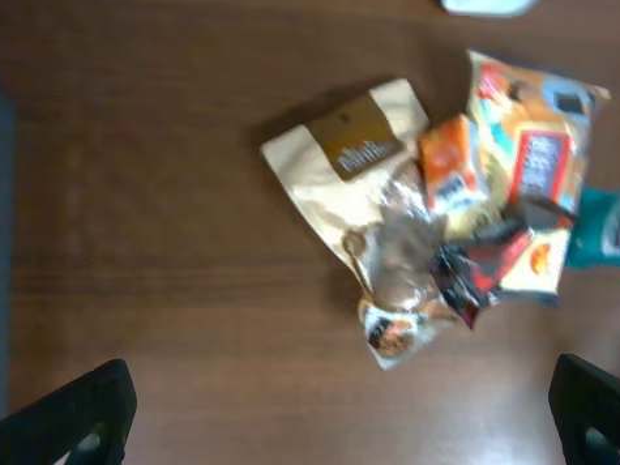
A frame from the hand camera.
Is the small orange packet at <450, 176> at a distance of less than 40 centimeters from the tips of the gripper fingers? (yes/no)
Yes.

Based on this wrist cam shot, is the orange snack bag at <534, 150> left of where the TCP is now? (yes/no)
No.

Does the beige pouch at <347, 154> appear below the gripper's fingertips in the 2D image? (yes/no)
No.

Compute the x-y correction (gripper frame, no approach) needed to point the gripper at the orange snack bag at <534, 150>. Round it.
To line the gripper up with the orange snack bag at <534, 150> in its own frame, it should move 17 centimeters right and 3 centimeters down.

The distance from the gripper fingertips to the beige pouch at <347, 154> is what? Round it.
I estimate 29 centimeters.

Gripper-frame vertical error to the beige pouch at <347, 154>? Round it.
The up/down move of the end effector in its own frame that lines it up with the beige pouch at <347, 154> is 3 centimeters down.

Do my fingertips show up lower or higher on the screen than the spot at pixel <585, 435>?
The fingertips are higher in the photo.

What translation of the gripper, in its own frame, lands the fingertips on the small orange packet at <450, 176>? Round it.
Move the gripper 9 centimeters right, 5 centimeters down and 27 centimeters forward.

